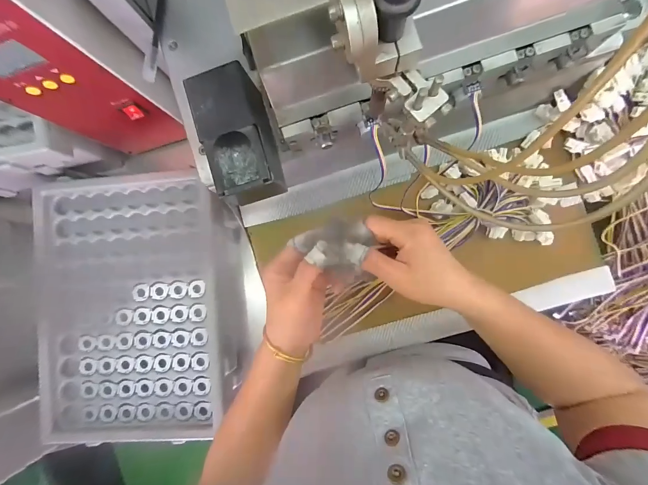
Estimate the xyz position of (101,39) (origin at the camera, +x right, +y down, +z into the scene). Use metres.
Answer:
(-0.225, -0.206, 0.304)

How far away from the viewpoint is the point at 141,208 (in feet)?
1.524

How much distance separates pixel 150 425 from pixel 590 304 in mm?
682

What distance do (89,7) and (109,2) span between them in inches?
0.78

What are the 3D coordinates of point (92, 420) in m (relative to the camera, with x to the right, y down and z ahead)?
(-0.346, 0.267, 0.450)

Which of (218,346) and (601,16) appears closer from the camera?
(601,16)

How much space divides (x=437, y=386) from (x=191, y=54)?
42.1 centimetres

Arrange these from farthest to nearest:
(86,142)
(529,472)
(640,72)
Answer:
1. (86,142)
2. (640,72)
3. (529,472)

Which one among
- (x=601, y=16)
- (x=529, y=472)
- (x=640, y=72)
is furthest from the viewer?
(x=640, y=72)

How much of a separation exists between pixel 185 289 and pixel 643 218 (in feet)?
2.088

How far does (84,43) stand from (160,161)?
0.230 m

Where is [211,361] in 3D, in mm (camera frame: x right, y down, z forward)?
(-163, 174, 438)

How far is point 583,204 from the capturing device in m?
0.408

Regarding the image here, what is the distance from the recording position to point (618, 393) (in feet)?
0.899

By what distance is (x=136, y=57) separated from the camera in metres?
0.341

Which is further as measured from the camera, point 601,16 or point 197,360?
point 197,360

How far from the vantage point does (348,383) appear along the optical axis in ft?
0.890

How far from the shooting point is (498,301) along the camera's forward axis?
0.270m

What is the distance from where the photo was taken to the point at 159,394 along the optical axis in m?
0.448

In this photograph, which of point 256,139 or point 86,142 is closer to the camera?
point 256,139

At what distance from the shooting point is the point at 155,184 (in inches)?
17.93

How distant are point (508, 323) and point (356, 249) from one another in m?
0.152

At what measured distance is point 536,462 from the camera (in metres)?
0.187
